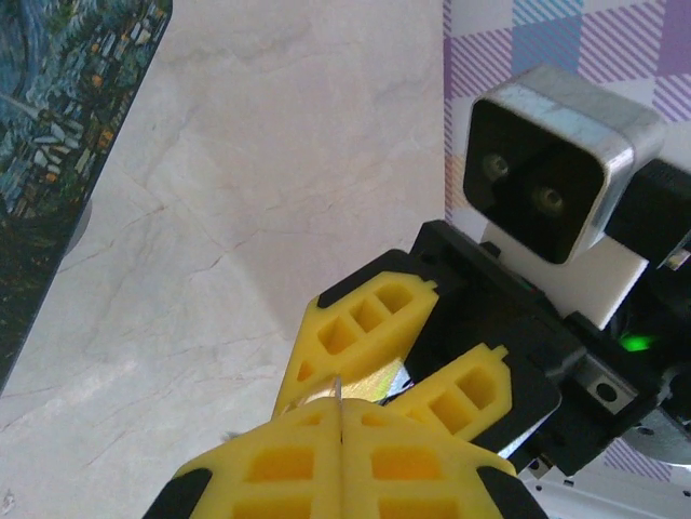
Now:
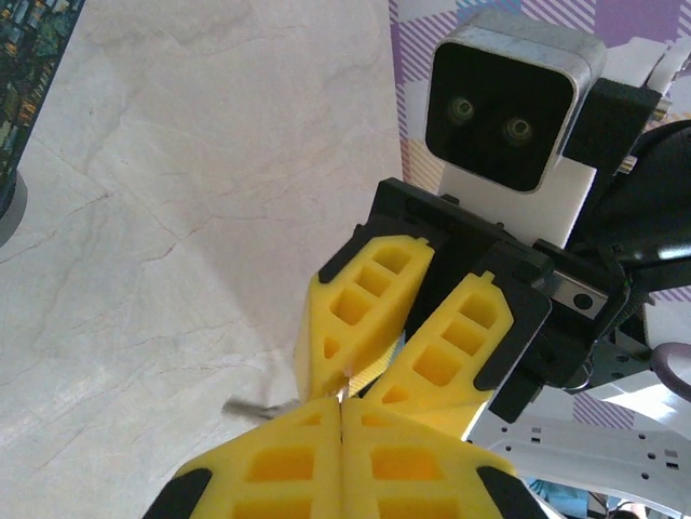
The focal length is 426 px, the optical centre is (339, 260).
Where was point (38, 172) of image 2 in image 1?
[103, 185]
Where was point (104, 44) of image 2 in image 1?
[171, 62]
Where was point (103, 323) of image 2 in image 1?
[149, 331]
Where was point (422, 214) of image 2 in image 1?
moved
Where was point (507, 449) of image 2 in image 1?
[538, 485]
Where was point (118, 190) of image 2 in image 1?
[173, 203]
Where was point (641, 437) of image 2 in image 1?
[686, 494]
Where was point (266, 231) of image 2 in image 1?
[308, 246]
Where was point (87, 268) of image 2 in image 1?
[140, 278]
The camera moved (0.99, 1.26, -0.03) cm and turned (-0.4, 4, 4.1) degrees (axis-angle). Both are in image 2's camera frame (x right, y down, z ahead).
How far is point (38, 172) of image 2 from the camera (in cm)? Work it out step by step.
Match in image 1: (103, 185)
Lens distortion: small
Without the rotation = (103, 185) rotated by (0.4, -4, -4.1) degrees = (57, 198)
Disparity in y = 198 − 172 = 26 px
Pixels from centre = 198 − 260 = -62 px
Depth = (focal length × move down − pixels from centre × move ahead) / disparity = (426 × 1.26 − (-62) × (-0.03)) / 26 = (536.76 − 1.86) / 26 = 534.9 / 26 = 20.6 cm
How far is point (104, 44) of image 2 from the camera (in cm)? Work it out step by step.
Match in image 1: (171, 62)
Lens distortion: small
Without the rotation = (171, 62) rotated by (0.4, -4, -4.1) degrees = (120, 66)
Disparity in y = 66 − 44 = 22 px
Pixels from centre = 66 − 260 = -194 px
Depth = (focal length × move down − pixels from centre × move ahead) / disparity = (426 × 1.26 − (-194) × (-0.03)) / 22 = (536.76 − 5.82) / 22 = 530.94 / 22 = 24.1 cm
